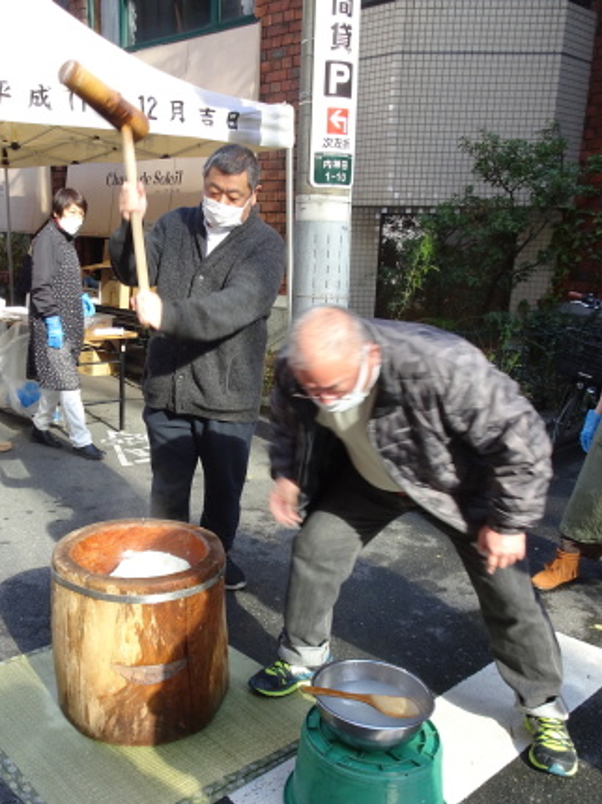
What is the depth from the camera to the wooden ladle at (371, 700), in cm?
223.2
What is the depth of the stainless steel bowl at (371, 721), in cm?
223.2
